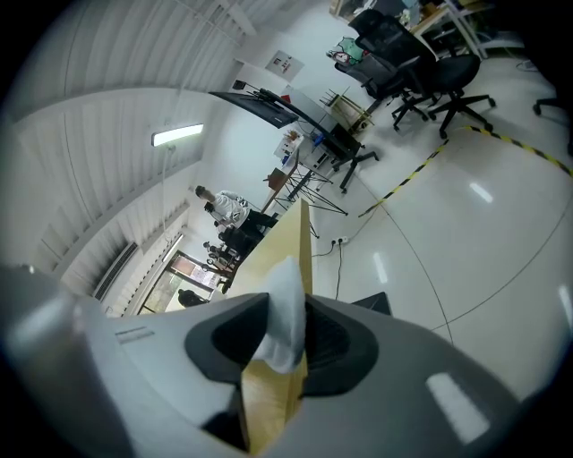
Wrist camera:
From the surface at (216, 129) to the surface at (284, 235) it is 3.670 meters.
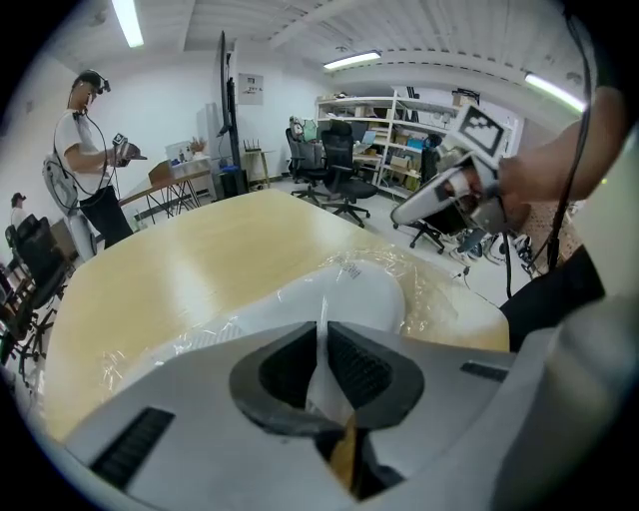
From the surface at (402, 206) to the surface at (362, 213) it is 2.050 meters.
